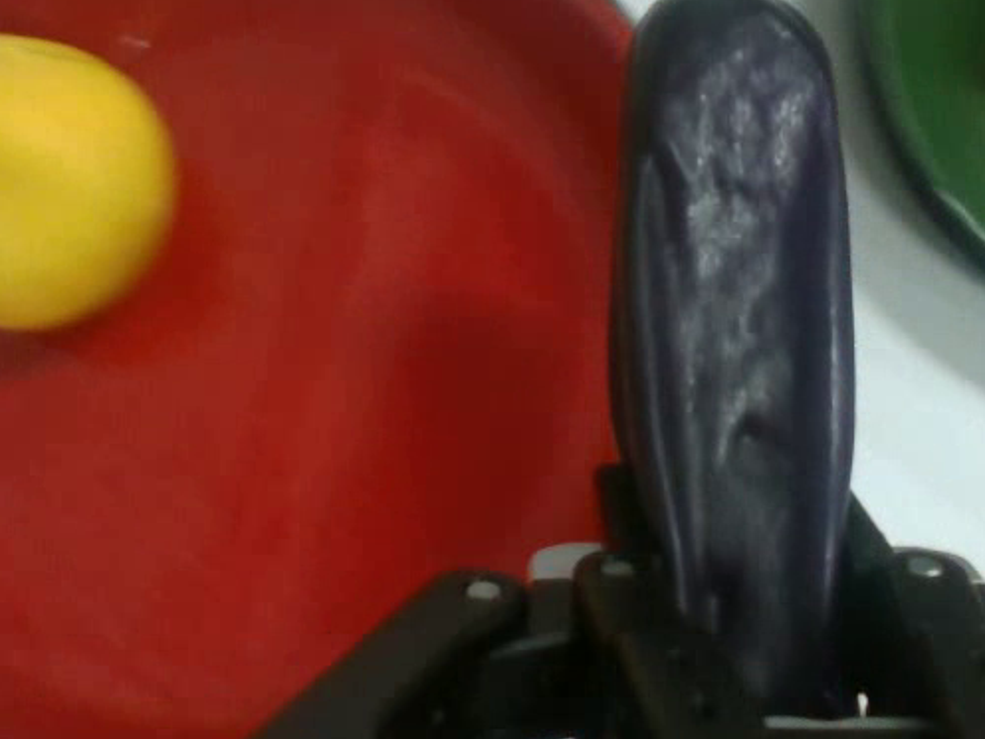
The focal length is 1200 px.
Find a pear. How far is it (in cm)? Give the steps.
Pixel: (8, 179)
Endpoints: (31, 38), (31, 329)
Span in the image = 329 - 38 = 291 px
True span ~ 7.0 cm
Distance from the camera = focal length * true span / span in the image = 1200 * 7.0 / 291 = 28.9 cm
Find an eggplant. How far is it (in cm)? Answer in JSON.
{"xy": [738, 339], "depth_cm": 15.3}
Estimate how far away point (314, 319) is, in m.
0.32
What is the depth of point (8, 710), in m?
0.30
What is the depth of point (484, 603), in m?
0.13
